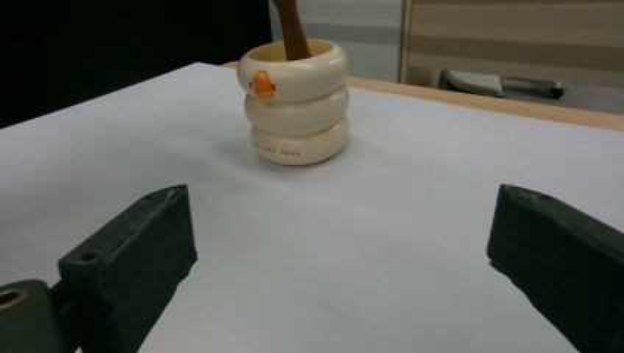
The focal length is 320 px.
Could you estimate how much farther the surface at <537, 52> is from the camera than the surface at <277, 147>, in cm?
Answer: 86.6
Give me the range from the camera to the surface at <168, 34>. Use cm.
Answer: 112.2
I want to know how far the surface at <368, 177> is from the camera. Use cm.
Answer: 28.9
